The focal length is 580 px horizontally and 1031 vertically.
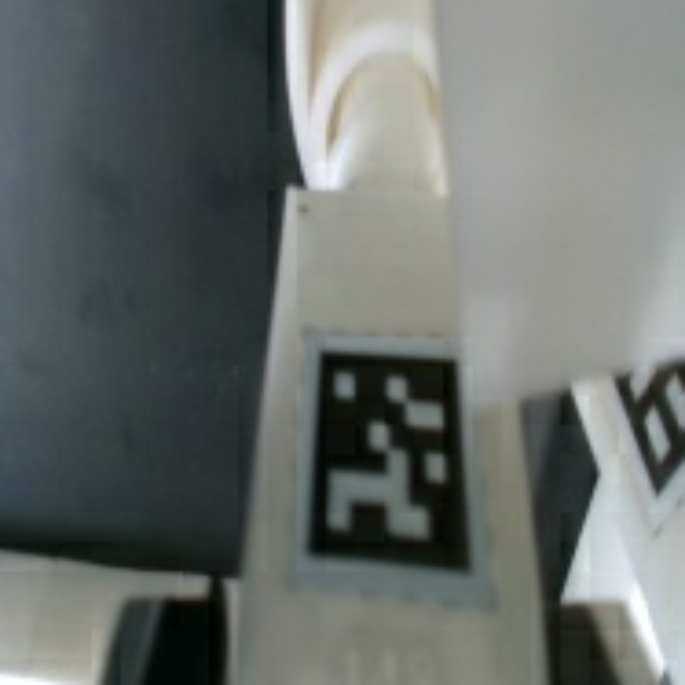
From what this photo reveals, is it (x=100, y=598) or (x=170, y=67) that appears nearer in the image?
(x=170, y=67)

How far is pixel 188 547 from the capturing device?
9.00 inches

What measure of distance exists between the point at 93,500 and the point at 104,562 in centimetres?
2.2

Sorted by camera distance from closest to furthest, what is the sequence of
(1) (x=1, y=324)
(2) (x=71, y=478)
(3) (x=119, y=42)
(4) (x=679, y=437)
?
(4) (x=679, y=437) < (3) (x=119, y=42) < (1) (x=1, y=324) < (2) (x=71, y=478)

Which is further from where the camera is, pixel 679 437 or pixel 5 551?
pixel 5 551

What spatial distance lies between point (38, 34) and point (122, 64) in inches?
0.84

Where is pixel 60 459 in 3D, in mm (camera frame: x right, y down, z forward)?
(-103, 24, 210)

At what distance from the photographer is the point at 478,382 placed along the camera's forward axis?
6.5 cm

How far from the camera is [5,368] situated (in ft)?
0.63

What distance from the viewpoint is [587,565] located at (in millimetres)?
208

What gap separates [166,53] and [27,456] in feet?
0.37

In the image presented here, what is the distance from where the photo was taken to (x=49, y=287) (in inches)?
7.06

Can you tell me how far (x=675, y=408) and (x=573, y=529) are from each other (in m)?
0.12

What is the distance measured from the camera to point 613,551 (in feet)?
0.63

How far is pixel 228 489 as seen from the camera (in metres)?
0.21

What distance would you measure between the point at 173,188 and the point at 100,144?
20 millimetres

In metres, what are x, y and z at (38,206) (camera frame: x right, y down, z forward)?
(-0.089, -0.022, 0.168)

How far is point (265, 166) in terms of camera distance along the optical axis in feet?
0.53

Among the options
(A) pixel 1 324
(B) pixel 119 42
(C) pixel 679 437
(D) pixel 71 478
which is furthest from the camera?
(D) pixel 71 478

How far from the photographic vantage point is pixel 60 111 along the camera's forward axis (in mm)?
156

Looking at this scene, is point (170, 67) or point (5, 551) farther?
point (5, 551)

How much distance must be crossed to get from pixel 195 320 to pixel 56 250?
0.04m

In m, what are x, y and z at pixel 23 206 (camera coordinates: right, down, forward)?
(-0.093, -0.022, 0.168)
